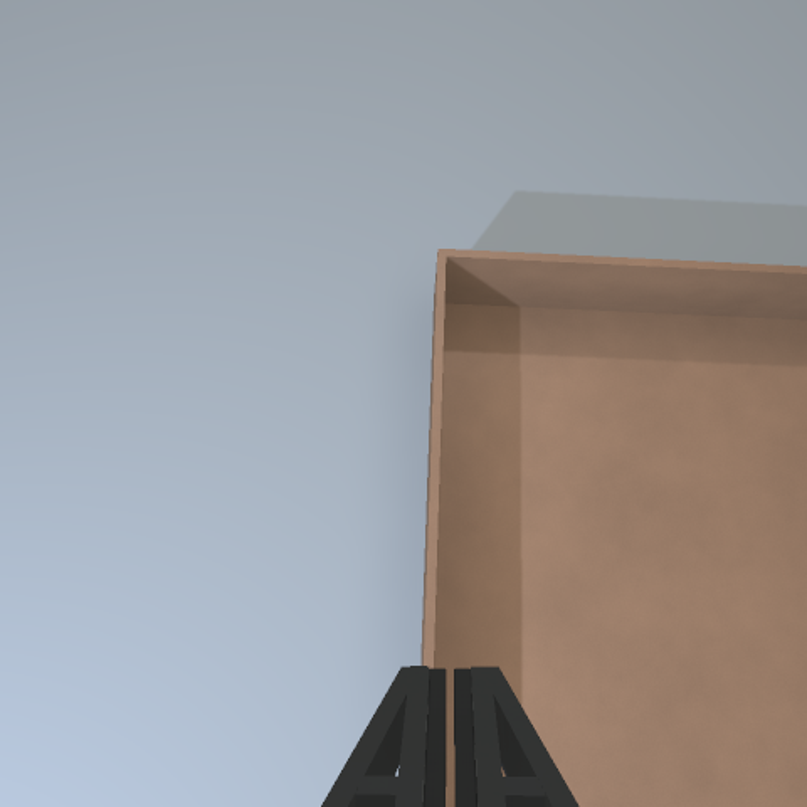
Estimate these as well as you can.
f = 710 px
Q1. How far must the arm move sideways so the gripper is aligned with the bin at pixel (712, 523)?
A1. Maybe 13.6 centimeters to the right.

Q2. How far must the arm move sideways so the gripper is aligned with the spot at pixel (530, 145)?
A2. Maybe 4.9 centimeters to the right.

Q3. How far must the arm move sideways so the gripper is aligned with the spot at pixel (500, 111)?
A3. Maybe 3.1 centimeters to the right.

Q4. what is distance of the spot at pixel (530, 145) to the camera
A4. The camera is 43.5 centimeters from the spot at pixel (530, 145).

Q5. How far forward until the jaws are level with the bin?
A5. It's 25.5 centimeters.

